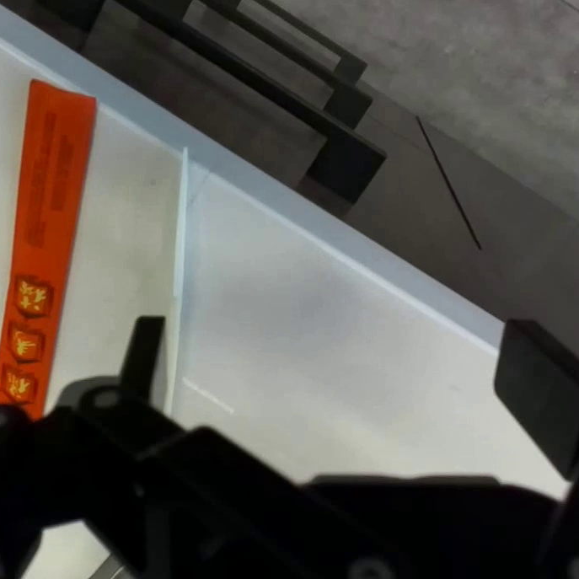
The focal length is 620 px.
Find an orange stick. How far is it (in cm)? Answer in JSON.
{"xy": [61, 112], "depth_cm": 25.9}
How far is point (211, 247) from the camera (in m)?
0.271
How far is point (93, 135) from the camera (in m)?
0.263
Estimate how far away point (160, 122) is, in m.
0.267
